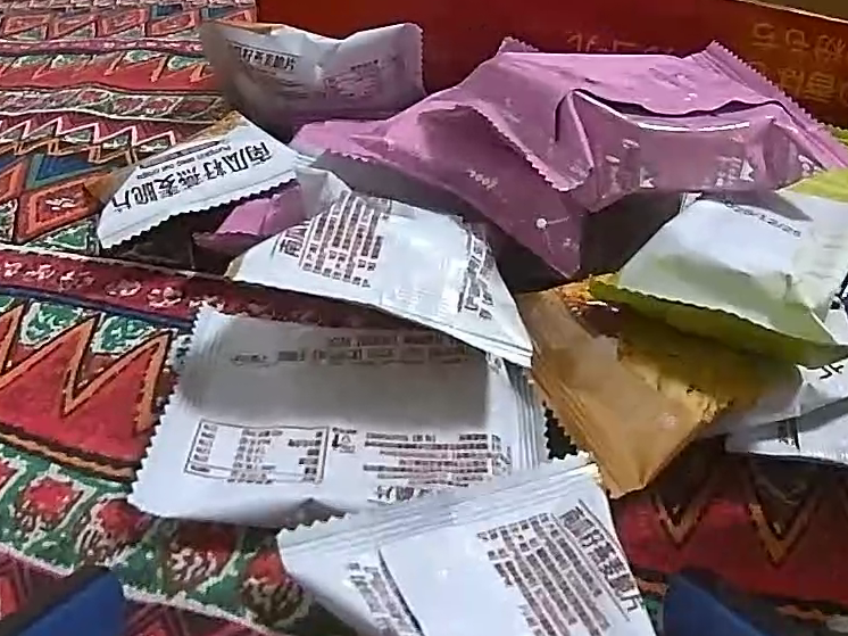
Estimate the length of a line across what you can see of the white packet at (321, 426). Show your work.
Actual span: about 8.1 cm
Edge pixels: (164, 410), (546, 449)
Apparent span = sqrt((546 - 164)^2 + (449 - 410)^2) = 384 px
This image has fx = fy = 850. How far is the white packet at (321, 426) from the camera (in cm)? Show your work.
Distance = focal length * actual span / apparent span = 850 * 8.1 / 384 = 17.9 cm
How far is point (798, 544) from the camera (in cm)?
16.4
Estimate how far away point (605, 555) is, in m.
0.141
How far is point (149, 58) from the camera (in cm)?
39.2
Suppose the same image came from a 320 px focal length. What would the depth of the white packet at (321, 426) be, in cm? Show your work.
Distance = focal length * actual span / apparent span = 320 * 8.1 / 384 = 6.8 cm
